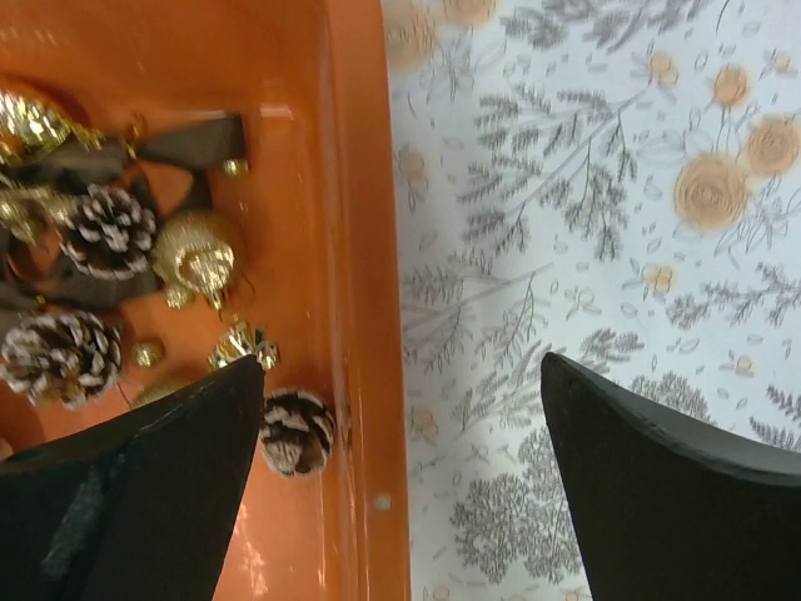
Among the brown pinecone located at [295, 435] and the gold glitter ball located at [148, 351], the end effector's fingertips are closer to the brown pinecone.
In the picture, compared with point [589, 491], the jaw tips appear higher.
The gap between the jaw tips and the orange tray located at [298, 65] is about 14.6 centimetres.
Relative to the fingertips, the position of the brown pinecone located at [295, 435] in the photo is lower.
